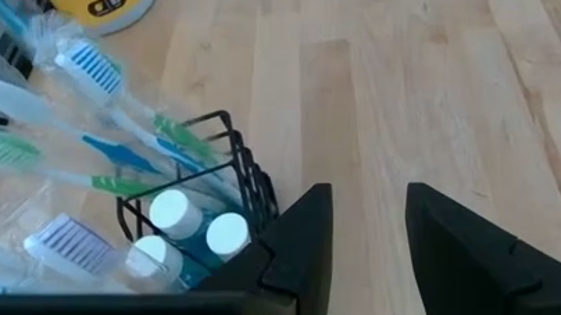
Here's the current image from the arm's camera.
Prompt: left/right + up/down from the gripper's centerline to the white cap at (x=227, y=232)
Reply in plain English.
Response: To point right at the white cap at (x=227, y=232), I need to shift 2.4 inches to the left and 3.1 inches down.

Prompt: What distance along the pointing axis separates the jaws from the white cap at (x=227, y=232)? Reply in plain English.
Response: Along the tool axis, the white cap at (x=227, y=232) sits beyond the tool tip by 4.0 inches.

